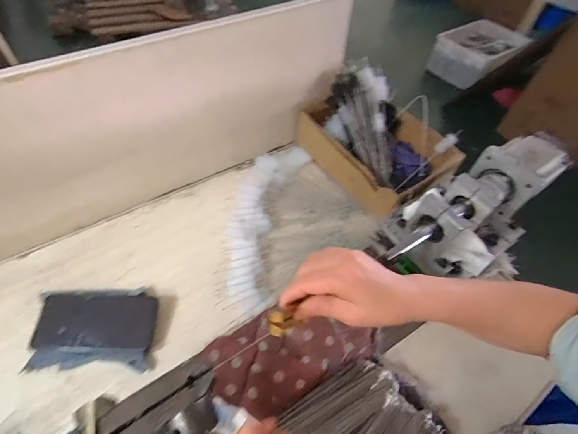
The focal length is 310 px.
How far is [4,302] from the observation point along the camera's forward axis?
0.480 meters

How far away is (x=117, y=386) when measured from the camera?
409 mm

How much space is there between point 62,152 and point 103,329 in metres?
0.266

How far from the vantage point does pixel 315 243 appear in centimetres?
55.7

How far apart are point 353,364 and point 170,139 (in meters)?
0.466

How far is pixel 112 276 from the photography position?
514 millimetres

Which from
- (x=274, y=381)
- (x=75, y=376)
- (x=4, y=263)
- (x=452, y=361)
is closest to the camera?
(x=274, y=381)

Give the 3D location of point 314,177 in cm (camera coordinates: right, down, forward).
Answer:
(5.4, -8.3, 65.0)

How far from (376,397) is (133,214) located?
19.83 inches

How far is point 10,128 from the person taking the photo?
405 millimetres

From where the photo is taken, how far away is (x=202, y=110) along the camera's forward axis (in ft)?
1.819

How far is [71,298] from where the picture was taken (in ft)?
1.487

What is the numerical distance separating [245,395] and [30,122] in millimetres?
453

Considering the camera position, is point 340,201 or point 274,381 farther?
point 340,201

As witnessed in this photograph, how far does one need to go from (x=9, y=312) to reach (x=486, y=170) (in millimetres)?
745

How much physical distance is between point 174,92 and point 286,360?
17.56 inches

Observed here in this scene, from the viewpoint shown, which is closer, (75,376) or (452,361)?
(75,376)

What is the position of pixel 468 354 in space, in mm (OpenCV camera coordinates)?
(263, 201, 454)

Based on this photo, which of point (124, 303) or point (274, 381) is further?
point (124, 303)

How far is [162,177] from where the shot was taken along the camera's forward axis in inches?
22.62

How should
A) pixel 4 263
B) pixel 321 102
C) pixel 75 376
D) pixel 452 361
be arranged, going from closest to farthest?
pixel 75 376 < pixel 452 361 < pixel 4 263 < pixel 321 102

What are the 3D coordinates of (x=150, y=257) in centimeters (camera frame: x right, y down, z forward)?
(-23.5, 6.8, 52.7)

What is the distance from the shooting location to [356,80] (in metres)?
0.630
